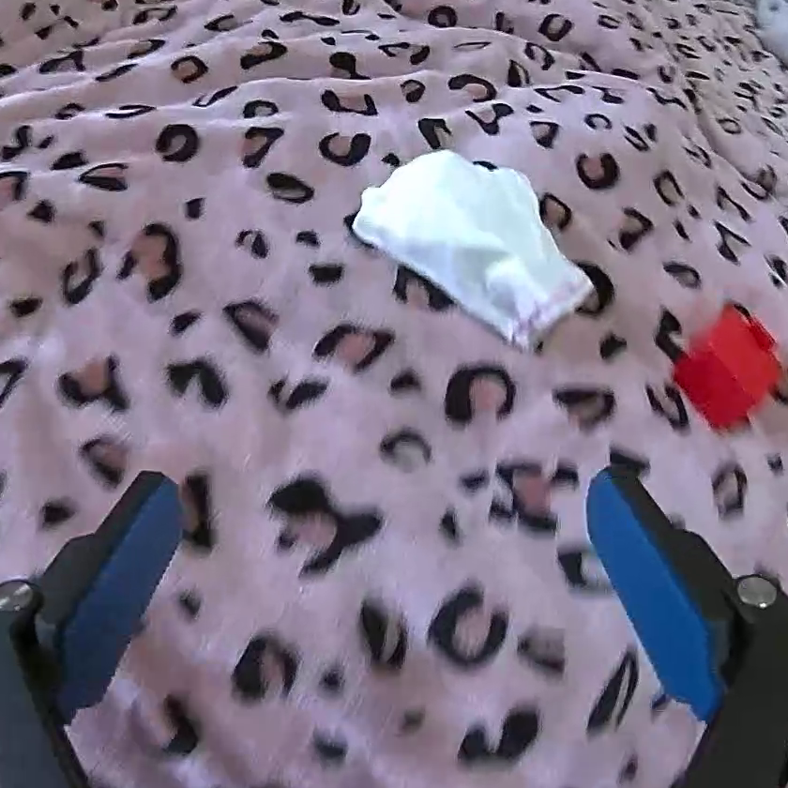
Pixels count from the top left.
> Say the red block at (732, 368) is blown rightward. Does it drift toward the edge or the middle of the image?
the edge
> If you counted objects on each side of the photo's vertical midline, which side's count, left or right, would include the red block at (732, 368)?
right
